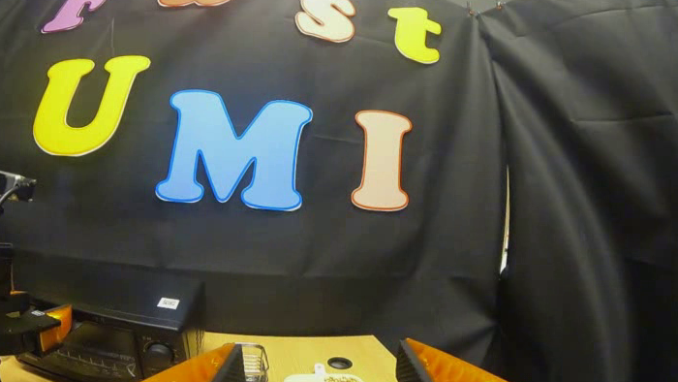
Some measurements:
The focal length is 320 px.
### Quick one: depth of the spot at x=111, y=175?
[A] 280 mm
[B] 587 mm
B

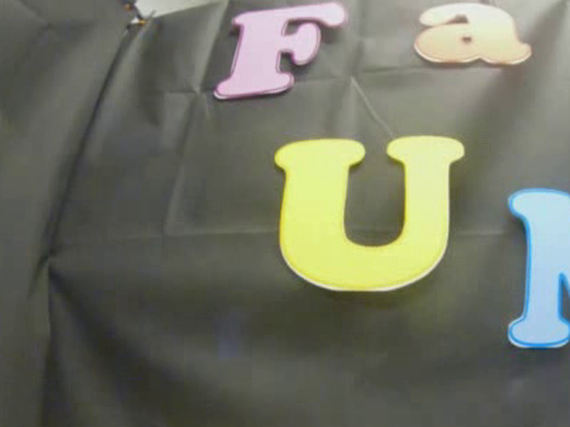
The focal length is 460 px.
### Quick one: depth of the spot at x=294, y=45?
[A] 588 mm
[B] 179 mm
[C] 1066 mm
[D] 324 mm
C

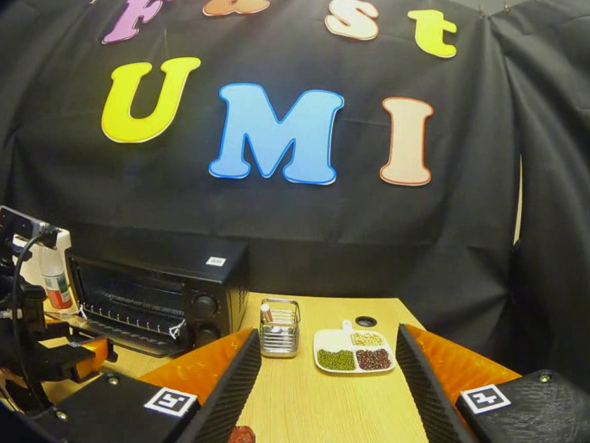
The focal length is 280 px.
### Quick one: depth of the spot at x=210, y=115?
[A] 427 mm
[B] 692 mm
B

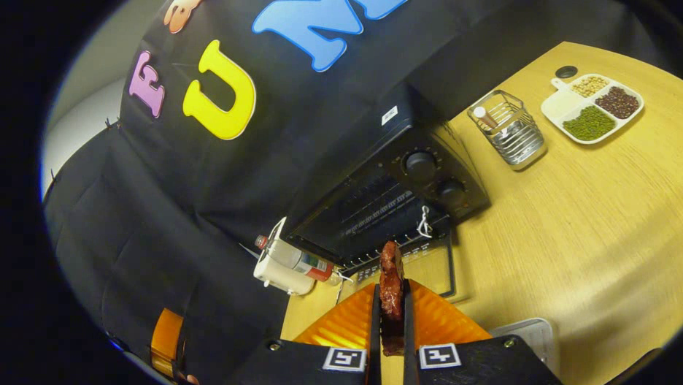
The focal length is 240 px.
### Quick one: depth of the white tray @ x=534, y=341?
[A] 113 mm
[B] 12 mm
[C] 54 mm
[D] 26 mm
A

